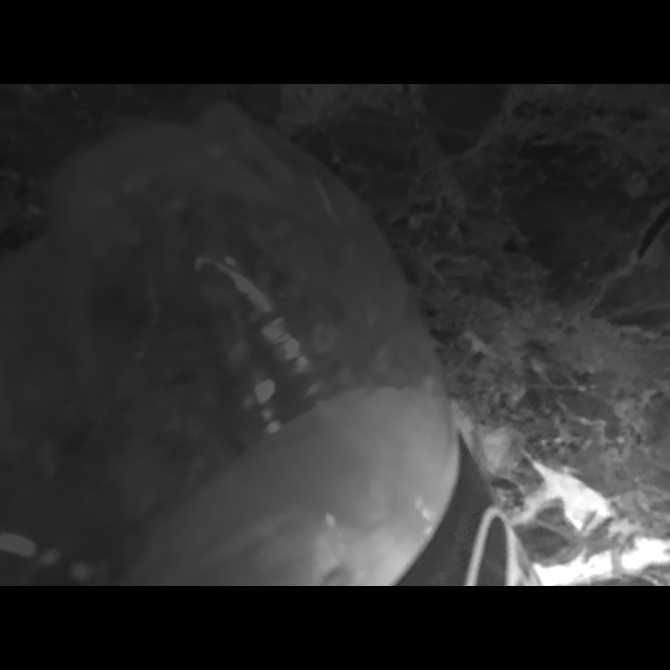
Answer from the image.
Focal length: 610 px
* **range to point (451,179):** 5 inches
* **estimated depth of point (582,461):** 5 inches
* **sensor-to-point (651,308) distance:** 5 inches
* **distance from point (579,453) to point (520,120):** 3 inches
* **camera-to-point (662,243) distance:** 5 inches
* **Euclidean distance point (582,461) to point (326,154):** 3 inches
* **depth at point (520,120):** 5 inches
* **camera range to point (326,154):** 5 inches
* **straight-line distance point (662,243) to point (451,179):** 2 inches
